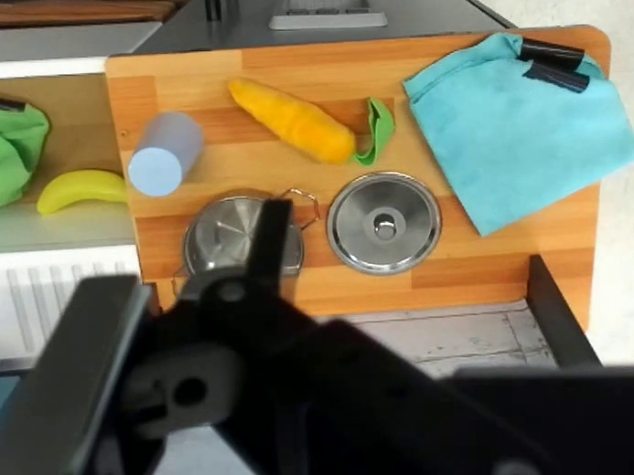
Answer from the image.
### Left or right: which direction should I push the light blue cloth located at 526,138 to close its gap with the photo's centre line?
left

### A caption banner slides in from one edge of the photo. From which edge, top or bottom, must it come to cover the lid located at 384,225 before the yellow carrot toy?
bottom

